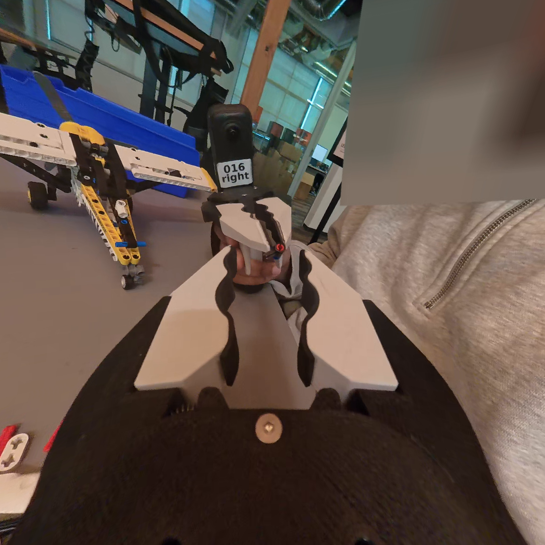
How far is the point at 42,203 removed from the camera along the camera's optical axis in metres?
0.266

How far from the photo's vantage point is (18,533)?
0.040m

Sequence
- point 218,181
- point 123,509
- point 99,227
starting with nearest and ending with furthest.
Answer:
point 123,509 → point 99,227 → point 218,181

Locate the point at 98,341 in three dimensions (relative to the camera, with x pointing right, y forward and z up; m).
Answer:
(-0.134, 0.176, -0.053)

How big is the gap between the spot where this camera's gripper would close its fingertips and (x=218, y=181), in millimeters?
161

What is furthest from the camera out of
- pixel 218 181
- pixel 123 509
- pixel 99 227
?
pixel 218 181

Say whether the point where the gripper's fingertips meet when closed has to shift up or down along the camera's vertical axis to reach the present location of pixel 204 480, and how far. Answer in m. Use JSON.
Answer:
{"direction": "down", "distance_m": 0.053}

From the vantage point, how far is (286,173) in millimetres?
4663

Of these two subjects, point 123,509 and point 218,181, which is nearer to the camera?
point 123,509

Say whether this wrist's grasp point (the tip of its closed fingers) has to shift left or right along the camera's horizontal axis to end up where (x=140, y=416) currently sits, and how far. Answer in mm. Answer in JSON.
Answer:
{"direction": "left", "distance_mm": 32}

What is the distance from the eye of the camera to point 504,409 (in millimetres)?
150

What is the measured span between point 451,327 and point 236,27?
657.3cm

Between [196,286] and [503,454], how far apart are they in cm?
21.4

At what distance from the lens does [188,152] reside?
436 millimetres

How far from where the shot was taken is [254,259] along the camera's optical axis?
25.9 centimetres

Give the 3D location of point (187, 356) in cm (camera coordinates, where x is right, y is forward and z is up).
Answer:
(-2.6, 7.0, -2.6)

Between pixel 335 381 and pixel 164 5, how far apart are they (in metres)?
1.821

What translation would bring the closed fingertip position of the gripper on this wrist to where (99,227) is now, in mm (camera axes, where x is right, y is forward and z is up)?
(-168, 70, 29)

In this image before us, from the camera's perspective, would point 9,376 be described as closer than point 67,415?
No

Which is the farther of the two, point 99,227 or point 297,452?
point 99,227

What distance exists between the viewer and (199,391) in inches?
2.53

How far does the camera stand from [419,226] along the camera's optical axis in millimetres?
252

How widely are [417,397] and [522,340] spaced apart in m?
0.166

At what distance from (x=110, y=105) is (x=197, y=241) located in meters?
0.440

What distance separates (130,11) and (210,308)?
1792 mm

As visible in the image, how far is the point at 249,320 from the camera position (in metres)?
0.261

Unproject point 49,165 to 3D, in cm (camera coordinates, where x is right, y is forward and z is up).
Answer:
(-26.5, 27.2, 12.7)
